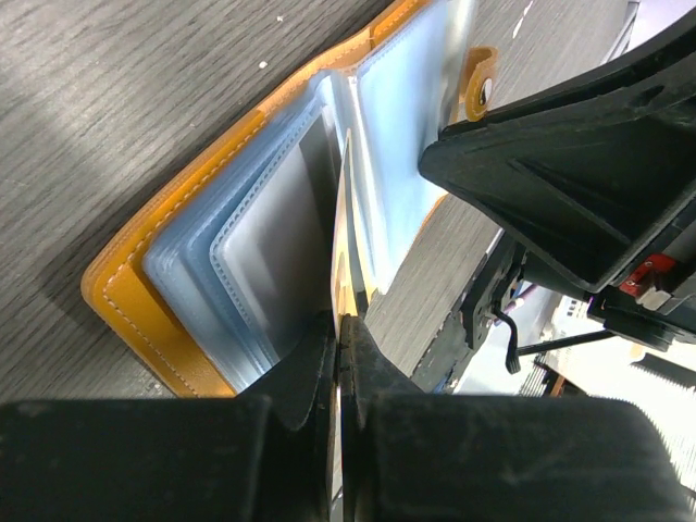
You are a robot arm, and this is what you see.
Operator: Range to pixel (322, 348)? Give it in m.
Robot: 0.108
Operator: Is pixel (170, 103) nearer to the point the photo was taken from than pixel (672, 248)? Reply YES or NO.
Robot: YES
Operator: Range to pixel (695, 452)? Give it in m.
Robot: 3.586
